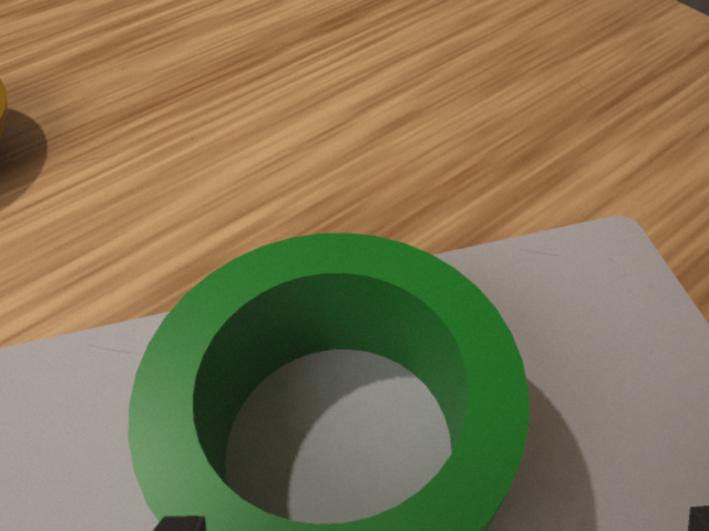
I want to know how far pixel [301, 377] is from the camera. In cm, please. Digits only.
23.0
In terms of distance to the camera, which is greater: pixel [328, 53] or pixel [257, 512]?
pixel [328, 53]
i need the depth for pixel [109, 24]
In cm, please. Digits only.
37.3
